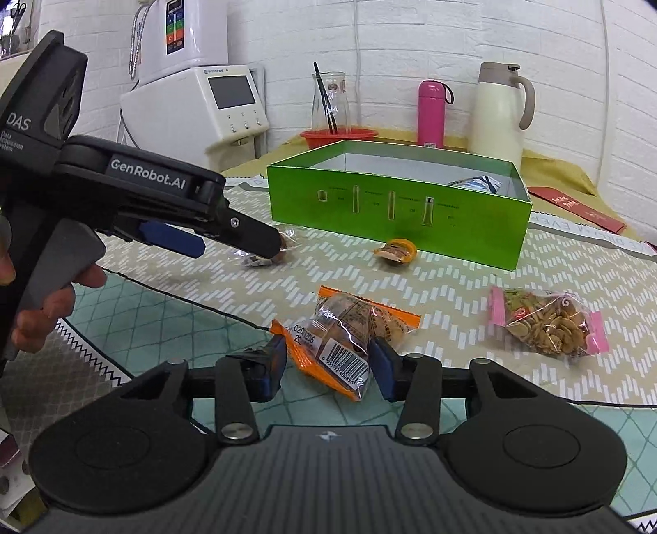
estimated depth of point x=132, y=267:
29 centimeters.
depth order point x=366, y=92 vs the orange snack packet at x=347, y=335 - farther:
Point x=366, y=92.
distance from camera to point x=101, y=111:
73 centimeters.
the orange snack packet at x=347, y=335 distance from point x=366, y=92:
75 centimeters.
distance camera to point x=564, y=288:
22 centimeters.
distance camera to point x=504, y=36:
48 centimeters.
